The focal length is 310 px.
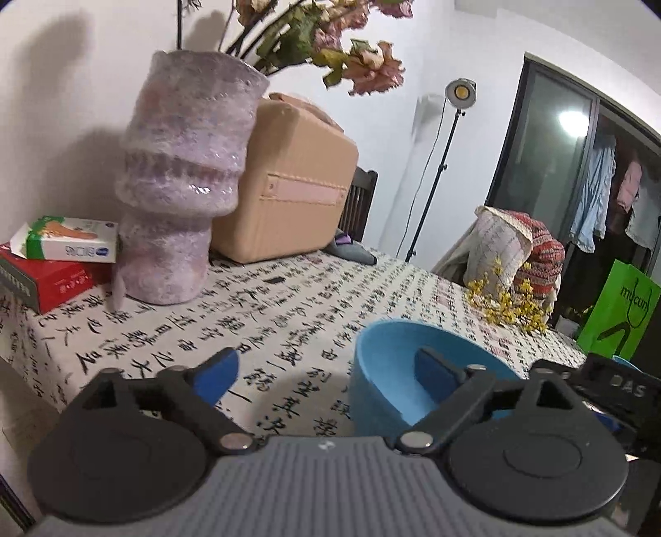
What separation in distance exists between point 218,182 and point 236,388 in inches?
7.12

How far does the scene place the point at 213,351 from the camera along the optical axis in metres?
0.252

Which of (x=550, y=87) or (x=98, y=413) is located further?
(x=550, y=87)

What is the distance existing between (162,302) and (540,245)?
1350mm

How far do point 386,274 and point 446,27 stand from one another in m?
2.118

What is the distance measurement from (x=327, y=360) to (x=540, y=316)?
0.589 metres

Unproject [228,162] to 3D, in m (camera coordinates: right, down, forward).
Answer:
(-0.091, -0.103, 0.260)

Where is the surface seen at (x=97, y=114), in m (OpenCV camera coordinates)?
(-0.282, -0.197, 0.260)

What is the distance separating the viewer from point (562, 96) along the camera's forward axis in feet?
5.082

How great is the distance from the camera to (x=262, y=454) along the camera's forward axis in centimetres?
5.4

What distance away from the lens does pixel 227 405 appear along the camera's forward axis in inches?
7.89

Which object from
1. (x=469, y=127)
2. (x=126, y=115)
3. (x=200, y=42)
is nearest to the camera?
(x=126, y=115)

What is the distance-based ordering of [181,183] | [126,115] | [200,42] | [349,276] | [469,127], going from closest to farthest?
[181,183] < [126,115] < [200,42] < [349,276] < [469,127]

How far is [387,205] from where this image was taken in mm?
1895

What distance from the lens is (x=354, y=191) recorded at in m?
1.197

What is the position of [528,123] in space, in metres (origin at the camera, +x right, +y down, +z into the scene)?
(1.498, -1.132, 1.741)

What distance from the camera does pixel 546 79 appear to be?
156.3cm

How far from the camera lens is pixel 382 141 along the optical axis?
4.378ft

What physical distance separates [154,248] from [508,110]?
7.634ft

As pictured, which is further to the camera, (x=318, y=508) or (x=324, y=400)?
(x=324, y=400)

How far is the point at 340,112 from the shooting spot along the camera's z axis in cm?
86.0

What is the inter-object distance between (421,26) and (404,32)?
303mm

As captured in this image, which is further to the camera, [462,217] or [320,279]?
[462,217]
